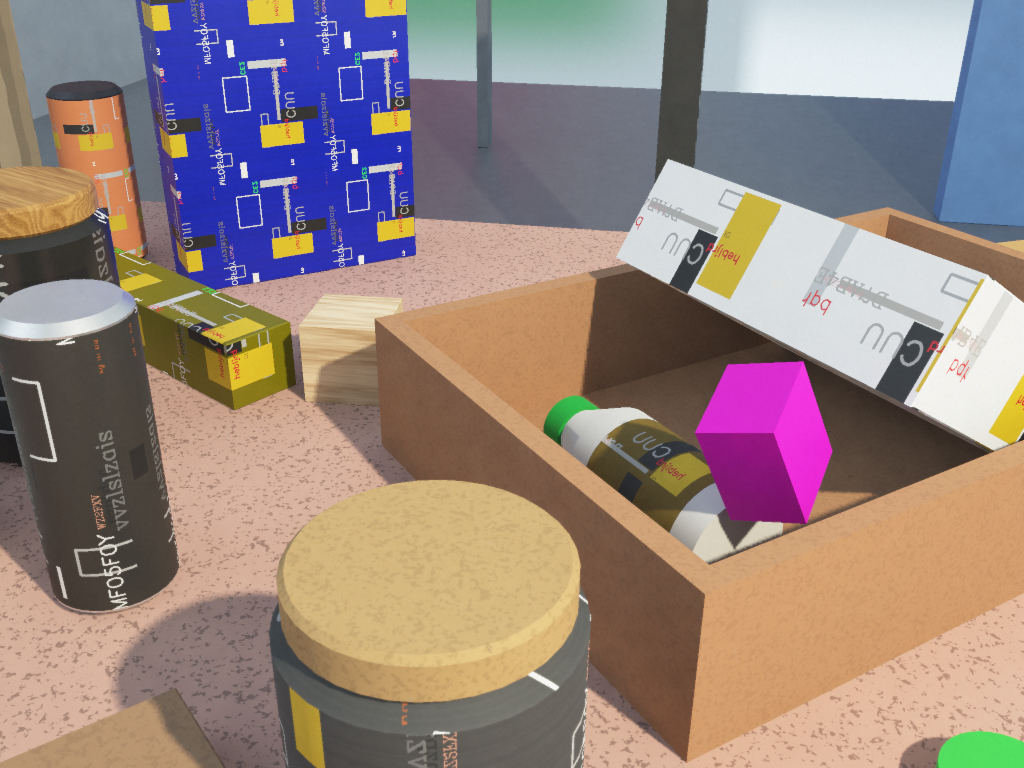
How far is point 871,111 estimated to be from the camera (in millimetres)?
4566

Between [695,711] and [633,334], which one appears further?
[633,334]

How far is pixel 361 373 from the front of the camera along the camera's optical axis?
0.60 metres

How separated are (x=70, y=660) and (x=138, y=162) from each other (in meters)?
3.65

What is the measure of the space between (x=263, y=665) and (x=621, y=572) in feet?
0.49

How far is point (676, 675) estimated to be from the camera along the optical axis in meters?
0.36

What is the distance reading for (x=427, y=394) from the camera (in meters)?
0.50

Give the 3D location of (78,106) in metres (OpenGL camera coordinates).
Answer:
(-0.310, 0.198, -0.747)

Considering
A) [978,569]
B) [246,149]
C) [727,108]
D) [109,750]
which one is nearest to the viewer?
[109,750]

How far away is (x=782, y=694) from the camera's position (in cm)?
38.8

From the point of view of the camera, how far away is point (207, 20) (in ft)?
2.27

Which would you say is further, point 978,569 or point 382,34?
point 382,34

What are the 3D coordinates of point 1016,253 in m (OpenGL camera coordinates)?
(0.304, 0.079, -0.630)

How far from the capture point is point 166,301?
0.64 metres

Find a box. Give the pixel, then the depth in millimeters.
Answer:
(842, 300), 455 millimeters

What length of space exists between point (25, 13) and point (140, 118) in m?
0.59

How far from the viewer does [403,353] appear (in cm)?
51.4

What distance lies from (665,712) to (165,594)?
222 millimetres
